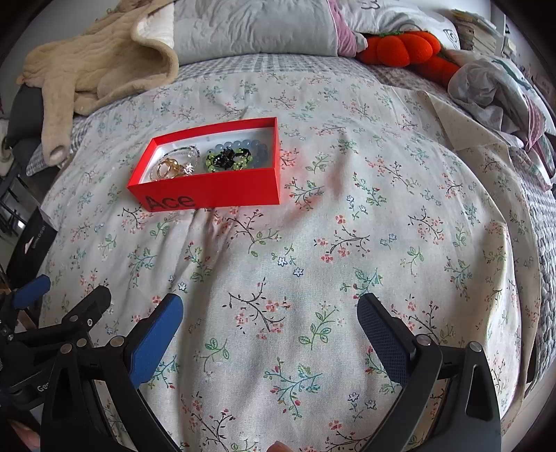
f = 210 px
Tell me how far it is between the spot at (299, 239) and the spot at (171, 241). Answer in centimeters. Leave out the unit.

14.6

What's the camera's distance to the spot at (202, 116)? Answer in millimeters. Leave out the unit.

394

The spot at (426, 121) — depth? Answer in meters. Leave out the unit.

0.327

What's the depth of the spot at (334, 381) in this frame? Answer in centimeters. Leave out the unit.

14.0

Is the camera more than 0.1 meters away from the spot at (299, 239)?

Yes

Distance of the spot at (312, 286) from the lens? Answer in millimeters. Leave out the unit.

188

